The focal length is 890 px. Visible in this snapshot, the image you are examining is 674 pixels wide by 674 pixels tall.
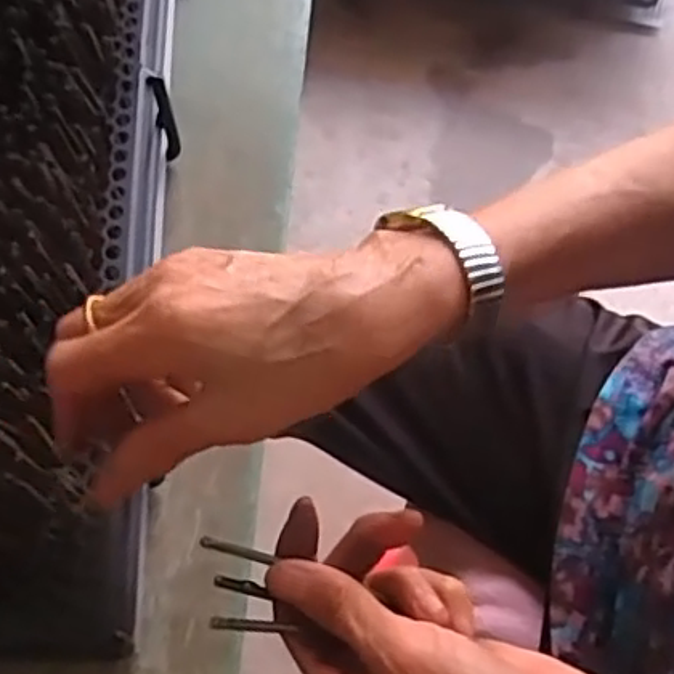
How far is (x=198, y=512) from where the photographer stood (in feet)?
1.595

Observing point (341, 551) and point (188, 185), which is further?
point (188, 185)

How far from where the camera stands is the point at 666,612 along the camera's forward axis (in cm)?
42.1

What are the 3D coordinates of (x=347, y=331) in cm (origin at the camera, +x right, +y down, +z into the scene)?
(0.3, -0.2, 30.6)

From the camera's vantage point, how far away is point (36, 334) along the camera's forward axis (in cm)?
39.2

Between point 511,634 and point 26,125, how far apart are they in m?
0.411

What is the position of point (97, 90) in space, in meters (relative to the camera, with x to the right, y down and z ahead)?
(-0.128, -0.131, 0.468)

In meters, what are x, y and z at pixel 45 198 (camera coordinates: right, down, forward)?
(-0.139, -0.066, 0.415)

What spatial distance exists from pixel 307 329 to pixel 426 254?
5.6 cm

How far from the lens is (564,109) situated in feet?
4.673

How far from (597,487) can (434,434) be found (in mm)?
98

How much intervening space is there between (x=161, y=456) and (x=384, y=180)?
107.6 centimetres

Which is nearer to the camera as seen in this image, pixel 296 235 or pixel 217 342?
pixel 217 342

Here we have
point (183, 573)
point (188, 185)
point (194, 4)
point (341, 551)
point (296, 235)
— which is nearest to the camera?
point (341, 551)

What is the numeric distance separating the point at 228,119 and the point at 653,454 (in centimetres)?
33.6

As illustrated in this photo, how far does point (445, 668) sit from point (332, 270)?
0.468 ft

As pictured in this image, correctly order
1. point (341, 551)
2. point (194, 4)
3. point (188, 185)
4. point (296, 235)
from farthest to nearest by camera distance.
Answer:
point (296, 235)
point (194, 4)
point (188, 185)
point (341, 551)

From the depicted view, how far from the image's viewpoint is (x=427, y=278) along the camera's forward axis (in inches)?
12.67

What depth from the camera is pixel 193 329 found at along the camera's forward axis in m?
0.296

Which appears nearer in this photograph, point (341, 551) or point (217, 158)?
point (341, 551)

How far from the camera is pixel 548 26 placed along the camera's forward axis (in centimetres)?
152.7

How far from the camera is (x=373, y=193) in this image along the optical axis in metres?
1.336

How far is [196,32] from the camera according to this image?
0.622 metres
